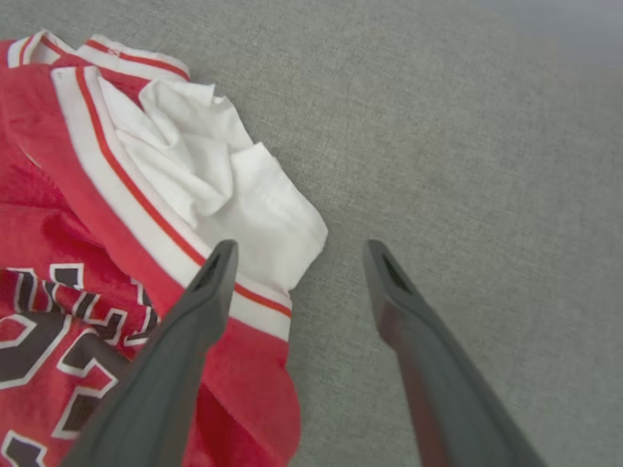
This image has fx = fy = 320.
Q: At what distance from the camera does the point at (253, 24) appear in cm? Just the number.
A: 17.9
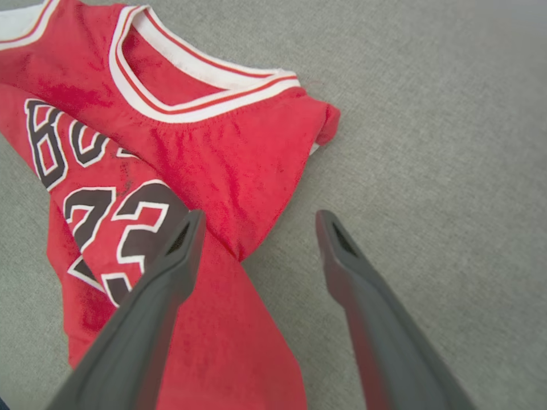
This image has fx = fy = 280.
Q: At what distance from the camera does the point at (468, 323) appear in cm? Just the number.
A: 16.9
